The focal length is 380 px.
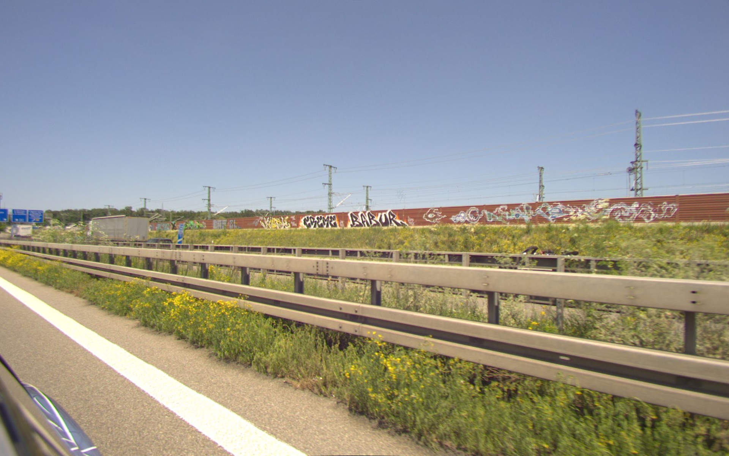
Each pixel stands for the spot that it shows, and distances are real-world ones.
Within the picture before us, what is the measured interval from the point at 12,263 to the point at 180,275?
34.6ft

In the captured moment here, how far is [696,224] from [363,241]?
95.5 ft

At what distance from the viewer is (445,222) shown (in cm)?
4124

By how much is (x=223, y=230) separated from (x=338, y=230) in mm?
27628

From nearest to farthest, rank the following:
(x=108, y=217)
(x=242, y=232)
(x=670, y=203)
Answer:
(x=670, y=203) < (x=108, y=217) < (x=242, y=232)

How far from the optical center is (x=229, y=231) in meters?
67.3

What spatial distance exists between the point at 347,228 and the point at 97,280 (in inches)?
1641

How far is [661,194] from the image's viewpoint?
29053 mm

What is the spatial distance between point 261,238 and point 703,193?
50644 millimetres

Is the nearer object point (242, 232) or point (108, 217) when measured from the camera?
point (108, 217)

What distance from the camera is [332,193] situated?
66.7 metres

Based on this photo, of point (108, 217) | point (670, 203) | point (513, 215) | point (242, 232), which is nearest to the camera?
point (670, 203)

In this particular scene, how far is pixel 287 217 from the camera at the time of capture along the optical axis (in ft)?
196

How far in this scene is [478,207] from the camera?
3886 centimetres

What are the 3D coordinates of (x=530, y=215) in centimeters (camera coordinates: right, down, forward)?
(1603, -104, 3547)

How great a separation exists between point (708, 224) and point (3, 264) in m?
40.5

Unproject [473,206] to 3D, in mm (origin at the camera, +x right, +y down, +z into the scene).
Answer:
(11864, -2028, 39203)

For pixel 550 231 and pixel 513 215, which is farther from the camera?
pixel 513 215

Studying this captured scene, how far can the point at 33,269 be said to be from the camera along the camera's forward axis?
12.6 m

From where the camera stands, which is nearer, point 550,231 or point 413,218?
point 550,231

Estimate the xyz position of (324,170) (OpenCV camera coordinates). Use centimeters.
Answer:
(-591, -944, 6594)

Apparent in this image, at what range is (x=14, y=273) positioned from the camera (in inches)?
589

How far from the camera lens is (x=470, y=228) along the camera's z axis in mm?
37596
